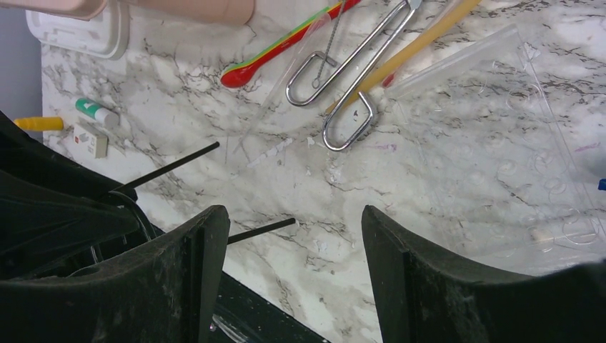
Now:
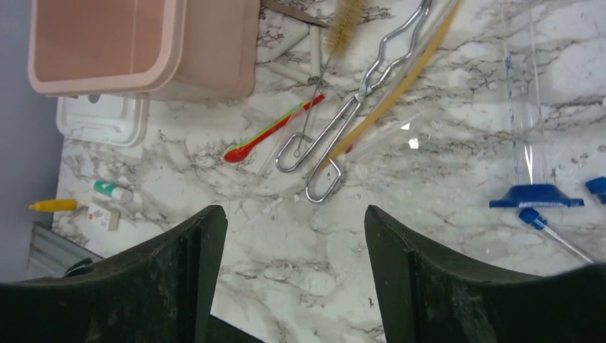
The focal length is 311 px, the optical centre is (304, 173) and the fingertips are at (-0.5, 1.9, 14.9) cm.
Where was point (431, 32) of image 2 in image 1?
out of view
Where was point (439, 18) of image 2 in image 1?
out of view
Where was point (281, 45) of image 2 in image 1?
out of view
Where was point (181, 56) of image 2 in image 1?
out of view
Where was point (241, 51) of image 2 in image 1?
out of view
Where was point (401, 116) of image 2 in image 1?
[476, 35]
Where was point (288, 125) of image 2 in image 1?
[305, 40]
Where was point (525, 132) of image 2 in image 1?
out of view
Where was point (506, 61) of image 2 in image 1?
out of view
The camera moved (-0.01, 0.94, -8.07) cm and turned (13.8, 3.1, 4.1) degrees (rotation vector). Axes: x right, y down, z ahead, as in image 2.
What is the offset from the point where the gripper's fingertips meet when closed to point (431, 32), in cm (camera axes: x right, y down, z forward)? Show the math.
In image 1: out of view, so can't triangulate
Estimated depth ≈ 28.2 cm
Right of the camera = (x - centre x) · depth / focal length = (431 - 304) · 28.2 / 311 = 11.5 cm
Down from the camera = (y - centre y) · depth / focal length = (32 - 173) · 28.2 / 311 = -12.8 cm
Offset = (right, down, depth) - fingertips = (11.5, -12.8, 28.2) - (-0.5, 1.9, 14.9) = (12.0, -14.7, 13.3) cm
If I closed now, would that point be between the fingertips? no
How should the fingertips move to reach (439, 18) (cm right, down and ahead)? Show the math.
In image 1: out of view, so can't triangulate
Estimated depth ≈ 28.3 cm
Right of the camera ≈ 12.5 cm
Down from the camera ≈ -14.3 cm
Offset = (right, down, depth) - fingertips = (12.5, -14.3, 28.3) - (-0.5, 1.9, 14.9) = (13.0, -16.2, 13.4) cm
If I closed now, would that point be between the fingertips? no
